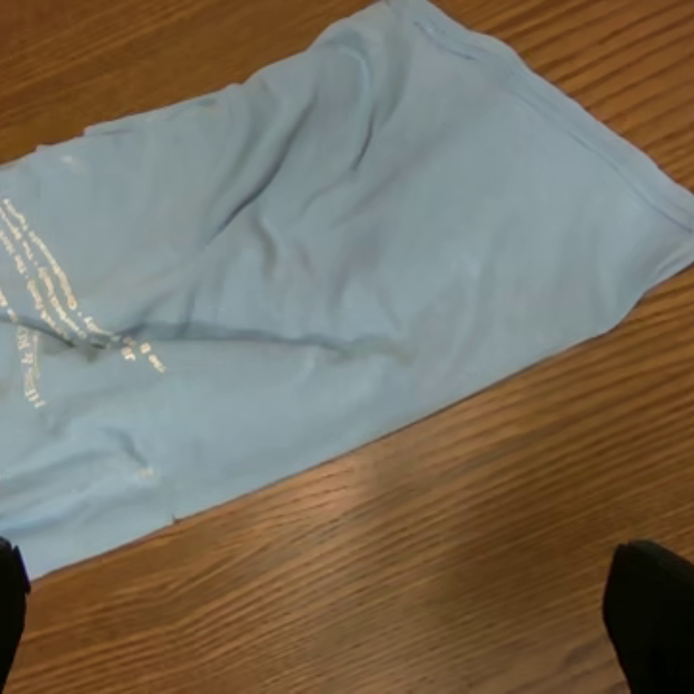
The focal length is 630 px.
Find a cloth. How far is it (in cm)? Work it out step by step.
Pixel: (39, 347)
Endpoints: (113, 122), (240, 494)
Size in pixels = sqrt((240 - 113)^2 + (494 - 122)^2) = 393 px
Real size ≈ 21.7 cm
Distance = focal length * real size / size in pixels = 630 * 21.7 / 393 = 34.8 cm
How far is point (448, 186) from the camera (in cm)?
31.1
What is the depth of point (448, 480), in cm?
29.4
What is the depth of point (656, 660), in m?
0.083
